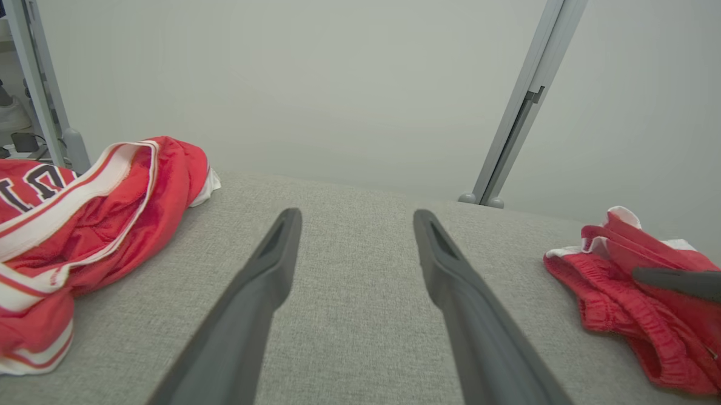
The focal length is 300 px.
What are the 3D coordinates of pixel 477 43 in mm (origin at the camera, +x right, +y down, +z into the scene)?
(220, -299, 542)

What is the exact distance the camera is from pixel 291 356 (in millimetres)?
185

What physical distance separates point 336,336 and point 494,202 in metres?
0.618

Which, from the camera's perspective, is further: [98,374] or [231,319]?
[98,374]

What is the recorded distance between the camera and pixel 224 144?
2.253ft

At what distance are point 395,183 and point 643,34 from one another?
1.813 ft

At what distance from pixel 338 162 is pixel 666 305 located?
0.584 metres

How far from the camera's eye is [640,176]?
64.4 centimetres

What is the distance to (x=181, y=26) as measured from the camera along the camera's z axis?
1.850 ft

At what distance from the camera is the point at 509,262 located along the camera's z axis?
292 millimetres

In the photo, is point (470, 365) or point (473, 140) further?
point (473, 140)

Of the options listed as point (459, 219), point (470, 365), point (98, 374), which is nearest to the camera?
point (470, 365)

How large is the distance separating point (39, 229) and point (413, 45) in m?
0.575

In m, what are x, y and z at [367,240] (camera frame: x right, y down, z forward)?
(0.007, 0.038, 0.293)

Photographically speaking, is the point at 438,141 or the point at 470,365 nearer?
the point at 470,365

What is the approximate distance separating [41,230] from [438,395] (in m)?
0.284

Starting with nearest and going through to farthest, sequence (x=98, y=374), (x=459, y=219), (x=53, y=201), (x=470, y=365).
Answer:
(x=470, y=365) < (x=98, y=374) < (x=53, y=201) < (x=459, y=219)

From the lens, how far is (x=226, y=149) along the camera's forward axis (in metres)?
0.691

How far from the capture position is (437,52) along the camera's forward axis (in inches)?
21.86

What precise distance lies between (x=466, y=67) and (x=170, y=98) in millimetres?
626

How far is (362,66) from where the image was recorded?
0.578 m

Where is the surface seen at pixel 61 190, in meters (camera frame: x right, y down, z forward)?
(-0.225, -0.009, 0.217)

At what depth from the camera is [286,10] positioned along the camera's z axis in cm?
53.8
